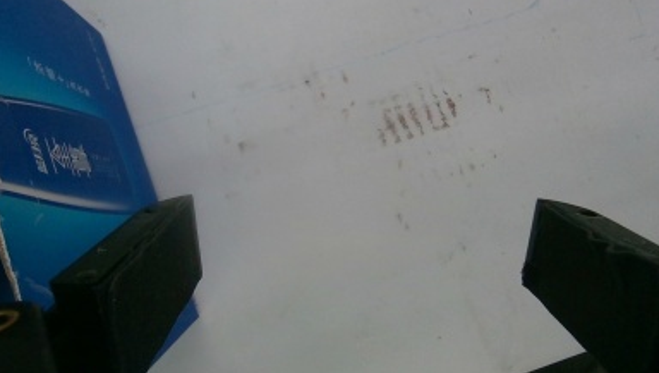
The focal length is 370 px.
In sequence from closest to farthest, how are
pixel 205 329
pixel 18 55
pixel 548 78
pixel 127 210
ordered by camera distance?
pixel 18 55 < pixel 127 210 < pixel 205 329 < pixel 548 78

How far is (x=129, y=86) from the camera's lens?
30.2cm

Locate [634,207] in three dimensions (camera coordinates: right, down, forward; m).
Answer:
(0.269, 0.018, 0.331)

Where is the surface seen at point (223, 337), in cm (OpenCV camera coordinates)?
(-8.7, 12.4, 30.3)

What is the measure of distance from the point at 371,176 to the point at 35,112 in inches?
8.94

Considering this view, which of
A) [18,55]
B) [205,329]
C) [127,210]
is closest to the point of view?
[18,55]

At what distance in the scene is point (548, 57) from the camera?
329 mm

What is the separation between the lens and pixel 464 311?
31.8cm

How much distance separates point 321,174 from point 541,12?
0.790 ft

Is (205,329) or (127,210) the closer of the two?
(127,210)

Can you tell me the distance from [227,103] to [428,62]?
174 mm

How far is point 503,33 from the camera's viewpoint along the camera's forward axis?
326 millimetres

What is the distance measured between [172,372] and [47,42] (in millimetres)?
254

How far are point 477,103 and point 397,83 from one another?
72 millimetres

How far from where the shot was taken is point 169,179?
30.3 cm

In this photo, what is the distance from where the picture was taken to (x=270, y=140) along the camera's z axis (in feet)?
1.01

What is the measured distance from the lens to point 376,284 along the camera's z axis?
1.028 ft

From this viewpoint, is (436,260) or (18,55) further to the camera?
(436,260)

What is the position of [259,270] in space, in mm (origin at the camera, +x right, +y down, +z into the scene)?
(-58, 69, 307)

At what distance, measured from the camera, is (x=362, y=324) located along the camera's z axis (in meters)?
0.31

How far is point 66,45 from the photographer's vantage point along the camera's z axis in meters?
0.23

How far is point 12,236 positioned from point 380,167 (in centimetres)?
24.3
